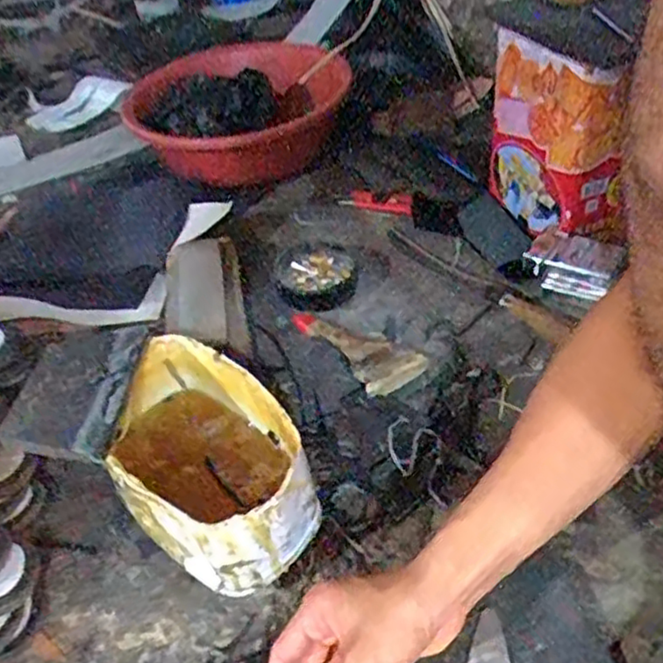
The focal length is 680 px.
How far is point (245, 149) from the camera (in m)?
0.998
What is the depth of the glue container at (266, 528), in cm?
56.3
